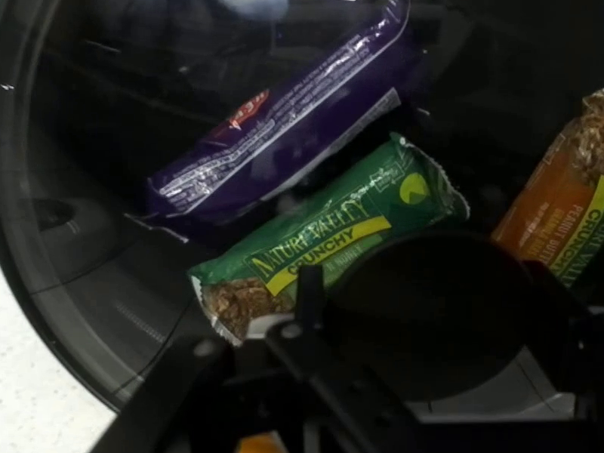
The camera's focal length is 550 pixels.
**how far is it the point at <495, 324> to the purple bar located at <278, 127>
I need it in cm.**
11.4 centimeters.

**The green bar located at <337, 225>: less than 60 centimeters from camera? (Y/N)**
Y.

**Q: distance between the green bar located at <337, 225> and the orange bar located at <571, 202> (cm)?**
10.3 centimeters.

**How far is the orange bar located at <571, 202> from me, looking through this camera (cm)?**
23.8 centimeters.

